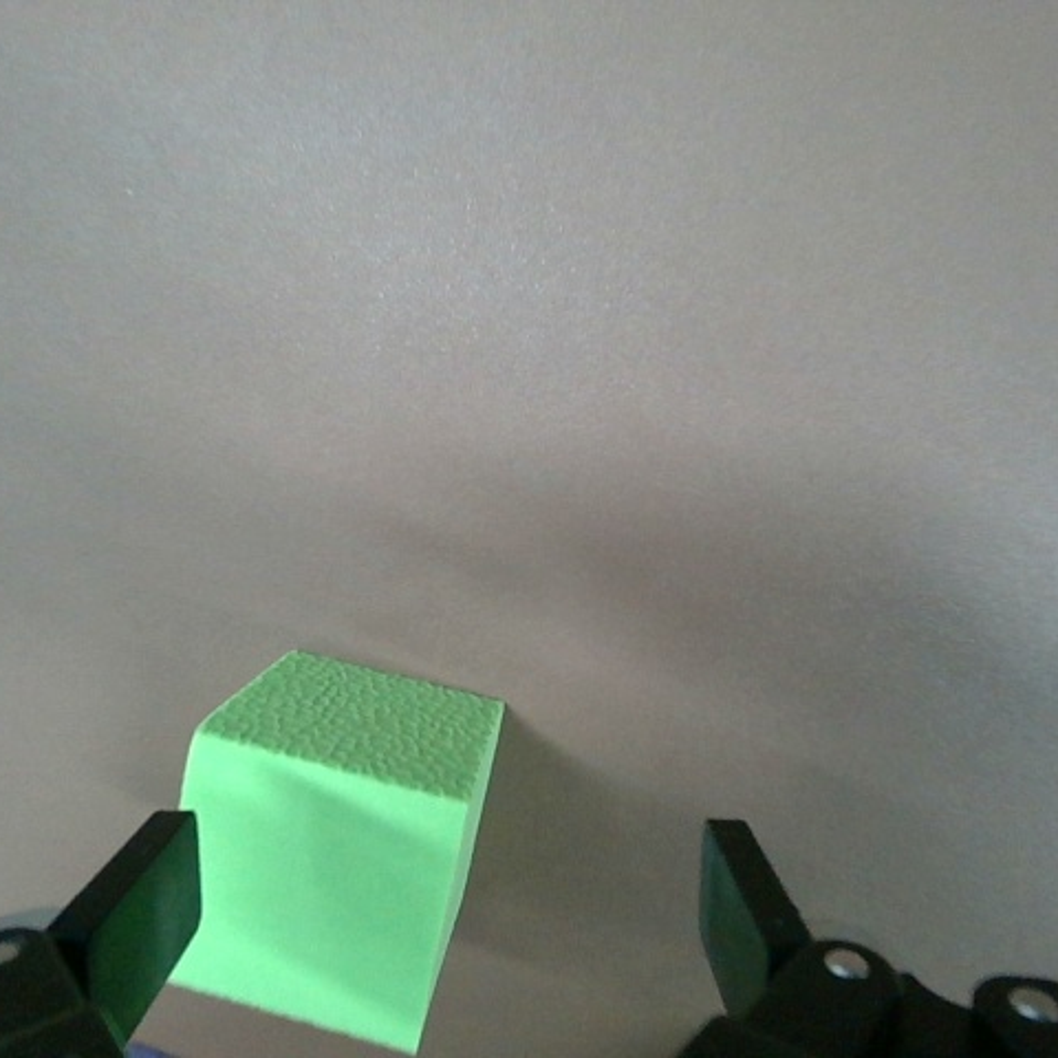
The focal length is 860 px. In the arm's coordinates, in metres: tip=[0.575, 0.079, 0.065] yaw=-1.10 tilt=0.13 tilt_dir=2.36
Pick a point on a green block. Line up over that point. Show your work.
Green block: at (333, 851)
Spot straight below the gripper: (452, 857)
Offset right in the image ≈ -0.023 m
Offset up in the image ≈ 0.001 m
Image right, in the arm's axes = (cos(yaw), sin(yaw)) = (cos(-1.10), sin(-1.10)) = (0.454, -0.891)
Image up, in the arm's axes = (-sin(yaw), cos(yaw)) = (0.891, 0.454)
Move = offset right × image right + offset up × image up = -0.023 × (0.454, -0.891) + 0.001 × (0.891, 0.454) = (-0.010, 0.021) m
Goal = tip + move = (0.575, 0.079) + (-0.010, 0.021) = (0.565, 0.100) m
Distance to move = √((-0.010)² + 0.021²) = 0.023 m
Lined up already (within 0.02 m)? 0.023 ≥ 0.02, so no
